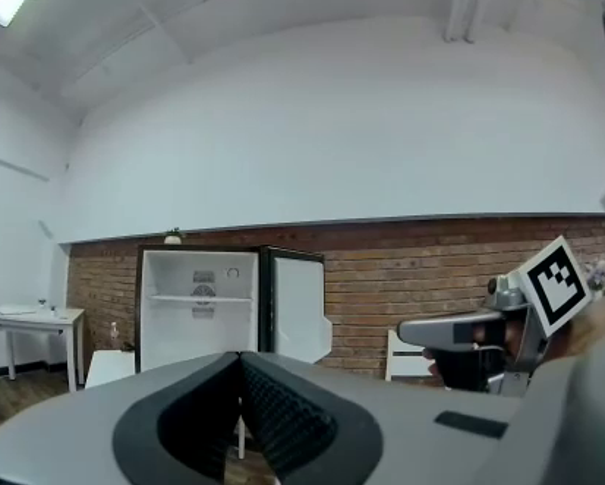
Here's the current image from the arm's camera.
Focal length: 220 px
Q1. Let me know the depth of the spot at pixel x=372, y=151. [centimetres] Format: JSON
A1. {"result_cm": 119.6}

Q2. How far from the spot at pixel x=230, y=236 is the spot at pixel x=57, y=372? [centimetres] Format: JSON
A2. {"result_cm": 249.4}

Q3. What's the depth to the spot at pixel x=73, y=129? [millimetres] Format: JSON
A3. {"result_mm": 1569}

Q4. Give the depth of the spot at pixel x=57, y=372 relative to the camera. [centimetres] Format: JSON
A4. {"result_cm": 117.9}

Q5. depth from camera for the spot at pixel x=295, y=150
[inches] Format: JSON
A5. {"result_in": 49.0}

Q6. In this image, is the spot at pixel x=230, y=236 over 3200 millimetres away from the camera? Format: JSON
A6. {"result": false}

